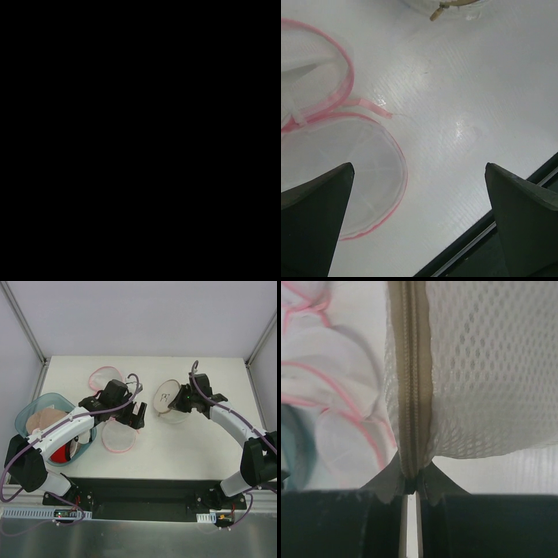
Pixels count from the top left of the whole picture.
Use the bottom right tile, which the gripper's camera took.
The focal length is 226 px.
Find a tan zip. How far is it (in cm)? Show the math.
Position in the image: (410, 367)
Edge pixels: (398, 387), (433, 384)
Size in the image = √((433 - 398)² + (387 - 384)²) = 35 px
True size ≈ 1.4 cm
Distance = focal length × true size / size in the image = 226 × 1.4 / 35 = 9.0 cm
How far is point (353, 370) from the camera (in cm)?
28.1
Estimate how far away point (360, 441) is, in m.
0.354
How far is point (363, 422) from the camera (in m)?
0.335
